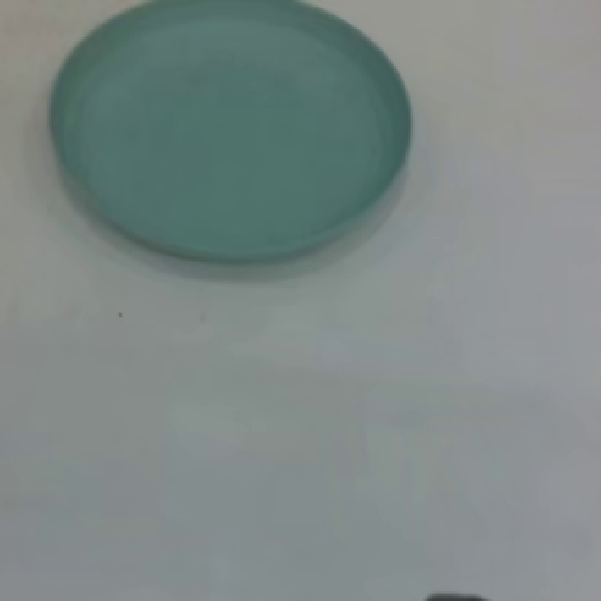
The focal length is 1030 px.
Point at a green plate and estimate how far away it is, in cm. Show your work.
Pixel: (231, 131)
Edge pixels: (53, 130), (410, 130)
Span in pixels = 410 - 53 = 357 px
Physical span ≈ 20.2 cm
Distance from the camera = focal length · physical span / span in pixels = 1030 · 20.2 / 357 = 58.3 cm
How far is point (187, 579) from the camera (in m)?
0.460
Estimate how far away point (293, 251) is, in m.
0.547
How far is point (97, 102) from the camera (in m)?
0.606
